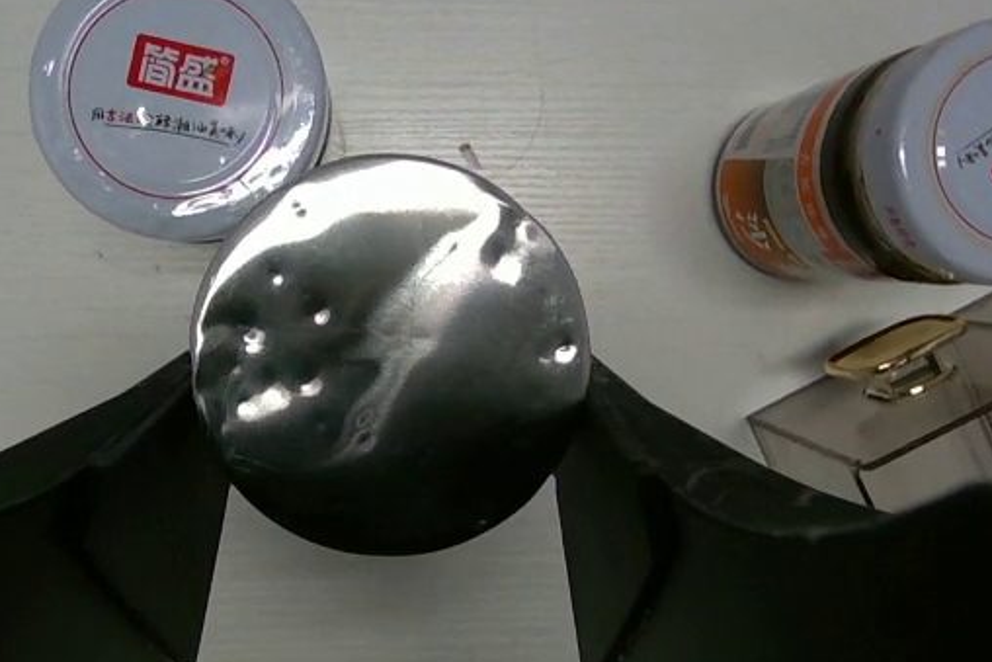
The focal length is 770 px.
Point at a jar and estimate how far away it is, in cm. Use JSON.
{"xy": [912, 170], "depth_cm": 16.9}
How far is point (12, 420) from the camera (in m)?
0.249
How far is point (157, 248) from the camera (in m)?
0.252
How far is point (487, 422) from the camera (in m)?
0.109
